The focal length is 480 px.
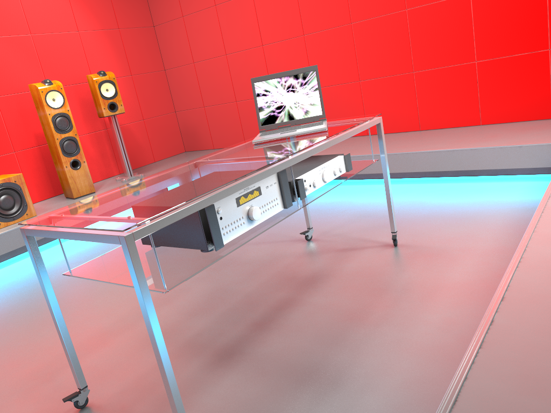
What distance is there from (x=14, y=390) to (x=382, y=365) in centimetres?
142

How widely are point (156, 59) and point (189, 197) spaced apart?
4.70 meters

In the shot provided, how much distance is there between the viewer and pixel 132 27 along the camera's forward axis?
533cm

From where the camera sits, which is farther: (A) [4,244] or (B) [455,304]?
(A) [4,244]

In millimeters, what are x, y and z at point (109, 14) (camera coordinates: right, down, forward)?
(-1773, -2049, 5097)

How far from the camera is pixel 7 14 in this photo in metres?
4.28

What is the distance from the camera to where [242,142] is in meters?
2.32

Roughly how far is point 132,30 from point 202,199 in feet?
15.1

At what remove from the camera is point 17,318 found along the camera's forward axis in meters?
2.57

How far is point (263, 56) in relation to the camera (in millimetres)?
4825

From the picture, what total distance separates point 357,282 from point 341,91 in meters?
2.69

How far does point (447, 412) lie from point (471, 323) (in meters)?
0.80

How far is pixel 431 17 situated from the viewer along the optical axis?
3.79 metres

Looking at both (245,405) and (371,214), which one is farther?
(371,214)

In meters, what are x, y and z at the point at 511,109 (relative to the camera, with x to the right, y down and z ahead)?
(1.82, -0.74, 3.67)

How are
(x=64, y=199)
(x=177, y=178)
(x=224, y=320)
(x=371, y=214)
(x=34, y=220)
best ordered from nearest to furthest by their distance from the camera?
1. (x=34, y=220)
2. (x=177, y=178)
3. (x=224, y=320)
4. (x=371, y=214)
5. (x=64, y=199)

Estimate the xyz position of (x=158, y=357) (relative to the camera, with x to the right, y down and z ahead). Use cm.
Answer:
(-31, 40, 127)

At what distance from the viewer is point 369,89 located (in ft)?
14.1

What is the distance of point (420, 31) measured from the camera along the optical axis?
3873 millimetres

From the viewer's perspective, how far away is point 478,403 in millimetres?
992

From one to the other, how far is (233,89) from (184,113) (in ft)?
2.85

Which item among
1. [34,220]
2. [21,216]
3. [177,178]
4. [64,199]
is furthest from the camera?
[64,199]
